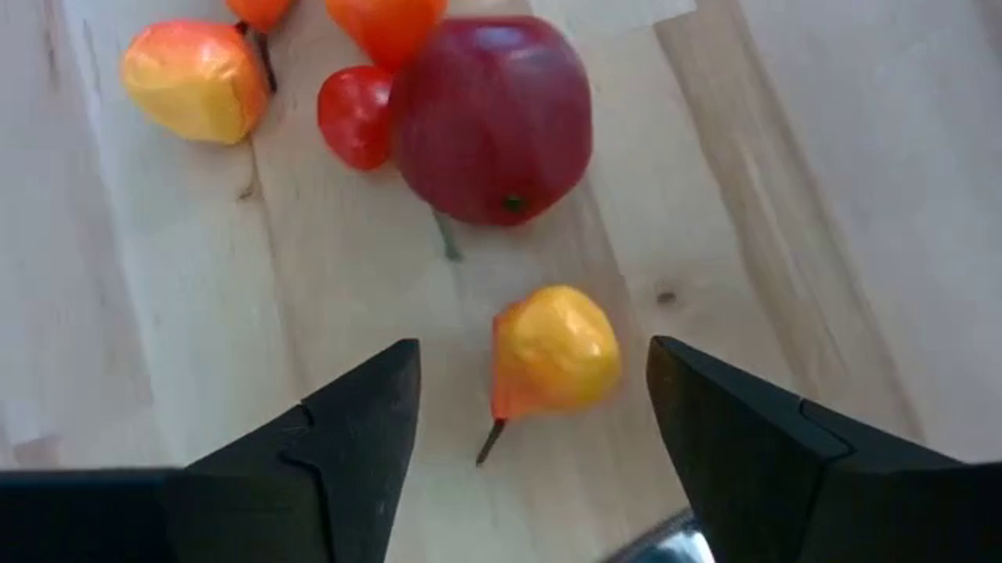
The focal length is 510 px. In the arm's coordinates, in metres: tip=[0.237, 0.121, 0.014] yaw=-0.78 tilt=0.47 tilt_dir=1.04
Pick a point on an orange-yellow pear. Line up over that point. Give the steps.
Orange-yellow pear: at (558, 366)
Going straight down, the gripper lands at: (548, 367)
Gap right in the picture ≈ 0.002 m
Gap up in the picture ≈ 0.001 m
Picture right, in the arm's axes = (cos(yaw), sin(yaw)) = (cos(-0.78), sin(-0.78)) = (0.711, -0.703)
Picture up, in the arm's axes = (-sin(yaw), cos(yaw)) = (0.703, 0.711)
Move = gap right × picture right + gap up × picture up = 0.002 × (0.711, -0.703) + 0.001 × (0.703, 0.711) = (0.002, -0.001) m
Target = tip + move = (0.237, 0.121) + (0.002, -0.001) = (0.239, 0.120) m
Distance to move = √(0.002² + (-0.001)²) = 0.002 m
Lined up before the move (within 0.02 m)? 0.002 < 0.02, so yes
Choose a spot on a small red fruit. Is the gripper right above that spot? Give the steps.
Small red fruit: at (353, 100)
Going straight down, the gripper lands at: (548, 367)
Gap right in the picture ≈ -0.046 m
Gap up in the picture ≈ 0.062 m
Picture right, in the arm's axes = (cos(yaw), sin(yaw)) = (cos(-0.78), sin(-0.78)) = (0.711, -0.703)
Picture up, in the arm's axes = (-sin(yaw), cos(yaw)) = (0.703, 0.711)
Move = gap right × picture right + gap up × picture up = -0.046 × (0.711, -0.703) + 0.062 × (0.703, 0.711) = (0.011, 0.076) m
Target = tip + move = (0.237, 0.121) + (0.011, 0.076) = (0.248, 0.197) m
Distance to move = √(0.011² + 0.076²) = 0.077 m
Lined up (within 0.02 m)? 0.077 ≥ 0.02, so no
